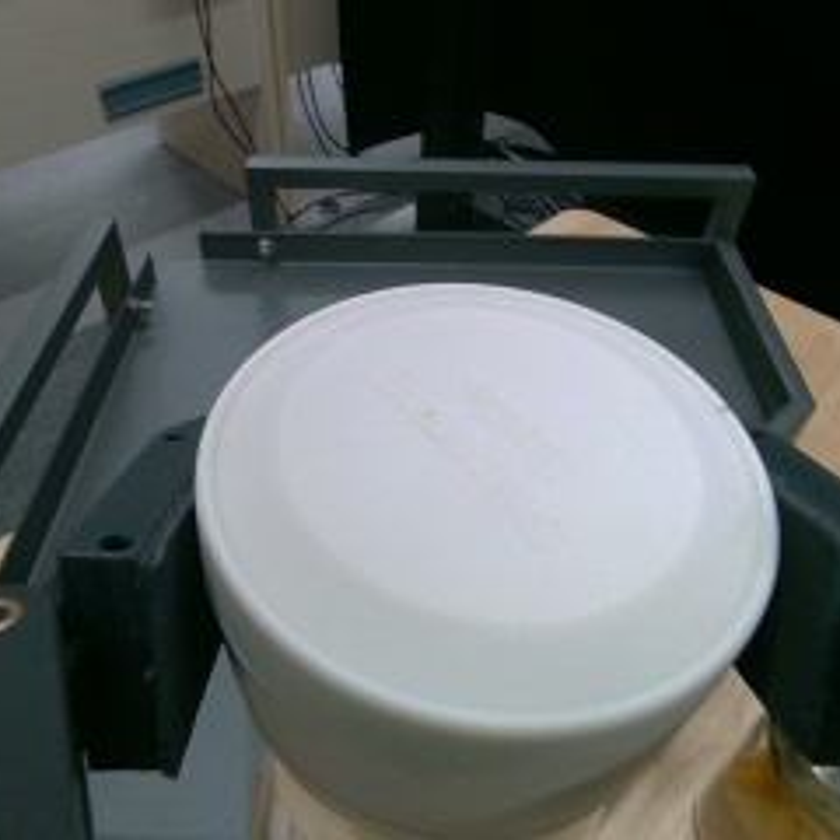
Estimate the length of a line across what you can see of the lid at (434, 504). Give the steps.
True span ~ 5.5 cm
Opposite edges: (197, 504), (771, 504)
Apparent span = 771 - 197 = 574 px
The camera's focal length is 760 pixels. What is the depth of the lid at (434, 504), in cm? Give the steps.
Distance from the camera = focal length * true span / apparent span = 760 * 5.5 / 574 = 7.3 cm
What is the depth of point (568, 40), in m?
1.319
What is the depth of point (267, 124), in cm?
178.2
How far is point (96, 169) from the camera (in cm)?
213.6
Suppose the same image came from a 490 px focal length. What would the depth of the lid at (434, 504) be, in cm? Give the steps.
Distance from the camera = focal length * true span / apparent span = 490 * 5.5 / 574 = 4.7 cm
